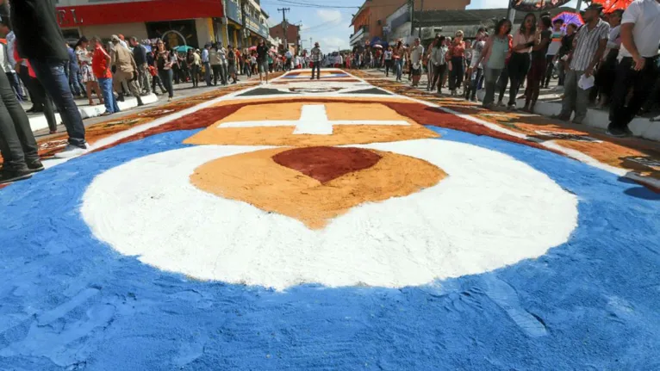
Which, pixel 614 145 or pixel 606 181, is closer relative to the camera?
pixel 606 181

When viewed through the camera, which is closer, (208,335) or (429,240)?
(208,335)

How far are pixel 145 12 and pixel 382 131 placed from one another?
1039 inches

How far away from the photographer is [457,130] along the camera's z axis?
5.15 metres

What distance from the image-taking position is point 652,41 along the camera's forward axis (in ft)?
14.5

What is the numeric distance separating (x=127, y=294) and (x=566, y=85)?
7.26m

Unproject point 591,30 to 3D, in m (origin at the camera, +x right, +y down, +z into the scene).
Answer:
(4.18, -2.48, 5.56)

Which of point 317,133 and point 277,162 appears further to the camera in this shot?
point 317,133

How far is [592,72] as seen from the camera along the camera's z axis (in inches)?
221

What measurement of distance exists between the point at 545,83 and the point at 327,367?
13757 millimetres

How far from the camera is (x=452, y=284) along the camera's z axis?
1676 millimetres

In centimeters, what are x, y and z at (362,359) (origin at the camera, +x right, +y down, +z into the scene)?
(12, 65, 130)

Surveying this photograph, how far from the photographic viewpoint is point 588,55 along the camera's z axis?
5.61 metres

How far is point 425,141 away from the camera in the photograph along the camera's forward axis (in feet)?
14.4

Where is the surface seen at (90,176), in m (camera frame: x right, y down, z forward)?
(-2.20, -0.08, 3.20)

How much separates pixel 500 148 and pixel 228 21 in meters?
29.8

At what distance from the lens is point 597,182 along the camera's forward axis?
3.00m

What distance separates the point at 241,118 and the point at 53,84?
2780mm

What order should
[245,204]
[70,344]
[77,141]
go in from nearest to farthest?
[70,344] < [245,204] < [77,141]

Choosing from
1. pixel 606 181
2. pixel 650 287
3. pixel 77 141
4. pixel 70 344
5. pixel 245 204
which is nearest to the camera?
pixel 70 344

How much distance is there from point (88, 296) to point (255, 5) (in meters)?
53.7

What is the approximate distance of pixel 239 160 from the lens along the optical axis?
3.53 metres

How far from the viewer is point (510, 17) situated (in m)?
11.0
